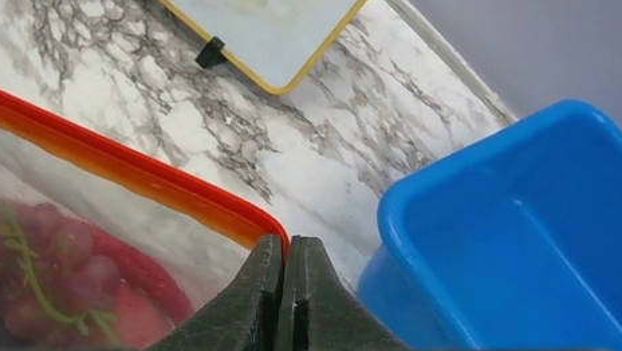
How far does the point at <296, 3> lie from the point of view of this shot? I'd say 53.9 cm.
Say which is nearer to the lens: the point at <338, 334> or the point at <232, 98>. The point at <338, 334>, it seems.
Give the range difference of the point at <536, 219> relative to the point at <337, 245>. My estimate is 9.8 cm.
